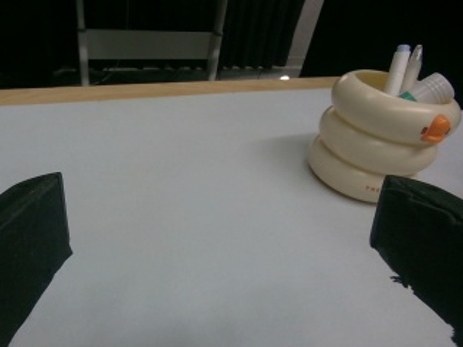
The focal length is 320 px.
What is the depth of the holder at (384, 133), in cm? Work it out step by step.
Physical size ≈ 9.2 cm
Edge pixels: (358, 198), (399, 97)
Size in the image = sqrt((399 - 358)^2 + (198 - 97)^2) = 109 px
Depth = focal length * physical size / size in the image = 320 * 9.2 / 109 = 27.0 cm
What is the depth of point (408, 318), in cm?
20.2
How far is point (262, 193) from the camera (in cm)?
28.9
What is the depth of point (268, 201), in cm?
28.0
